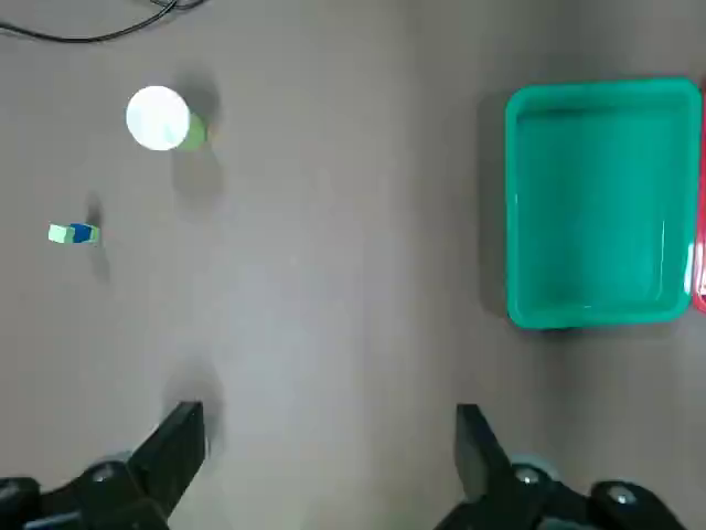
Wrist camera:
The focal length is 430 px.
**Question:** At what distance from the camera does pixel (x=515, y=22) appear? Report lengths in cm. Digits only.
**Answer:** 58.2

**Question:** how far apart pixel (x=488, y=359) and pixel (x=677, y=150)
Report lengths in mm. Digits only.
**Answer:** 396

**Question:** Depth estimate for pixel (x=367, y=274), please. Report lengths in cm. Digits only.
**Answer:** 62.9

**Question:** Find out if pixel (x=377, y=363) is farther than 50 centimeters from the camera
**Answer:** yes

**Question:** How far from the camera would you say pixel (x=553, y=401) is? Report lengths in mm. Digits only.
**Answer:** 654

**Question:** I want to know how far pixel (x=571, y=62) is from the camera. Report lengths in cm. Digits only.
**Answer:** 58.9

